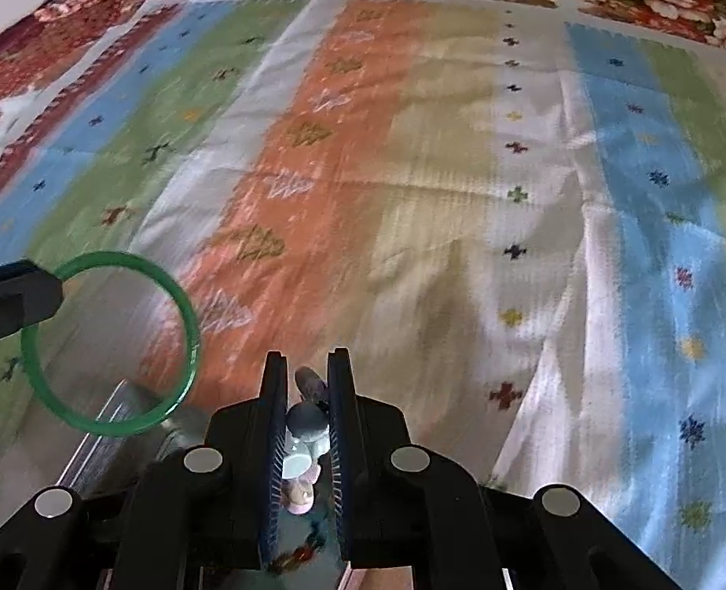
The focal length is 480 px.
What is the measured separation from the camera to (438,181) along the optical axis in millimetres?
382

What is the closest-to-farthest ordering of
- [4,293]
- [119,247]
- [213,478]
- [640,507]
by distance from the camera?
[213,478] → [4,293] → [640,507] → [119,247]

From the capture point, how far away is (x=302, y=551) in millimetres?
225

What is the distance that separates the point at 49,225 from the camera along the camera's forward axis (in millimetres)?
378

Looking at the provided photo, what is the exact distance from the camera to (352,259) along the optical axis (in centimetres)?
34.4

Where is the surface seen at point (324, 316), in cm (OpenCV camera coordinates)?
(-2.5, 1.5, 31.8)

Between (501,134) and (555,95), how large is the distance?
108 millimetres

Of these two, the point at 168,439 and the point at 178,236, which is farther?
the point at 178,236

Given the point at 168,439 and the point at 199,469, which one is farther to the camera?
the point at 168,439

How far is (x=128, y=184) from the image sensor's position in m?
0.401

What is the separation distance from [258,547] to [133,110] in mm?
545

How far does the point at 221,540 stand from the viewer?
2.46 inches

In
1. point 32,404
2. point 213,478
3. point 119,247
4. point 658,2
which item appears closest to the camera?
point 213,478

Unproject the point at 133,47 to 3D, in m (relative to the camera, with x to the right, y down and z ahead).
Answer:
(-0.336, -0.366, 0.591)

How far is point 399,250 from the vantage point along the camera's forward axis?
34.5cm

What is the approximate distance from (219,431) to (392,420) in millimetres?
34

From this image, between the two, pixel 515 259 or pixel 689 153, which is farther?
pixel 689 153

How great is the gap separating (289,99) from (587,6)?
1.684ft

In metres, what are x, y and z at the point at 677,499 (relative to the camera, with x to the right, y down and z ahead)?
(0.189, 0.124, 0.224)

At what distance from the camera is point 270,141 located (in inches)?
16.92

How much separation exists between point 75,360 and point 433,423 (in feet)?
0.789

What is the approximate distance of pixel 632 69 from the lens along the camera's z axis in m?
0.489

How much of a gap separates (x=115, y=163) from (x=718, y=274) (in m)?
0.558
